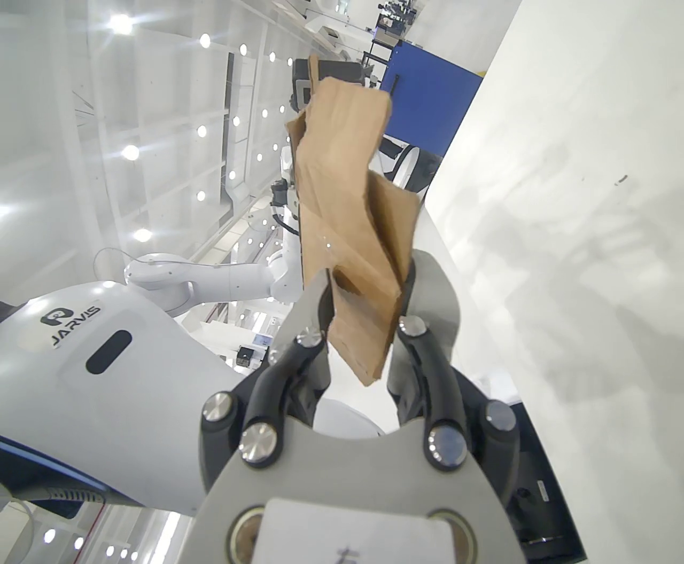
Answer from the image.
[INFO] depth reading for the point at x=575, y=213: 0.26 metres
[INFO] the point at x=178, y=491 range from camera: 0.31 metres
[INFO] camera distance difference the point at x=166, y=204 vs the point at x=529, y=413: 4.19 metres
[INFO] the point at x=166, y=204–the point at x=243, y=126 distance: 2.37 metres
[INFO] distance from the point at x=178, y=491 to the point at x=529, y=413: 0.44 metres
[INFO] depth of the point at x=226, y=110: 4.94 metres
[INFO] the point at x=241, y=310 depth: 5.07 metres
